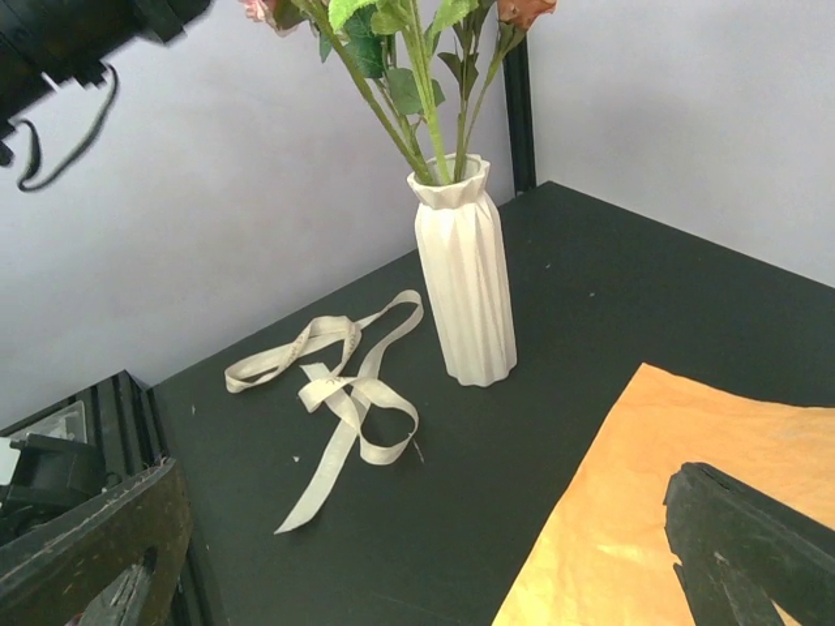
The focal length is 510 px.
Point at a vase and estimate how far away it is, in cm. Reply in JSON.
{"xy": [457, 222], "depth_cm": 44.1}
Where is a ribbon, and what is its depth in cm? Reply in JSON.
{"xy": [265, 365], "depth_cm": 65.8}
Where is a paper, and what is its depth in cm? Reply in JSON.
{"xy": [598, 567], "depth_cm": 39.3}
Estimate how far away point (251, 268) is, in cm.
75.2
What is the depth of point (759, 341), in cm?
52.9
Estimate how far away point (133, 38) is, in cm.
27.5
